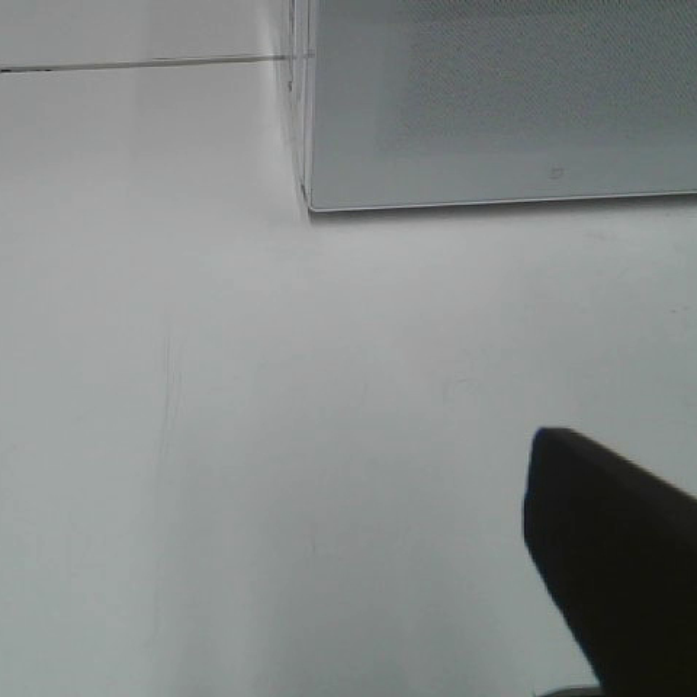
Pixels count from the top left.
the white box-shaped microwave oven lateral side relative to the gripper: Right.
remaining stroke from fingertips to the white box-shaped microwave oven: 38.0 centimetres.
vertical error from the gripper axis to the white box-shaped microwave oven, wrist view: 3.7 centimetres up.
